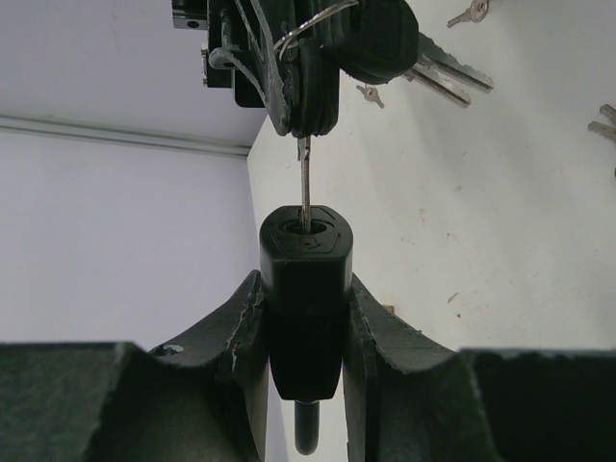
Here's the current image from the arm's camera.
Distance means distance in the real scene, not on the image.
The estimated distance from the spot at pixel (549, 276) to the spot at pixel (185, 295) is 62.8 centimetres.
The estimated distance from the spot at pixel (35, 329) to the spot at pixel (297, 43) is 70.4 centimetres.
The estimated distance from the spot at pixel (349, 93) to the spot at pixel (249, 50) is 35.9 centimetres.
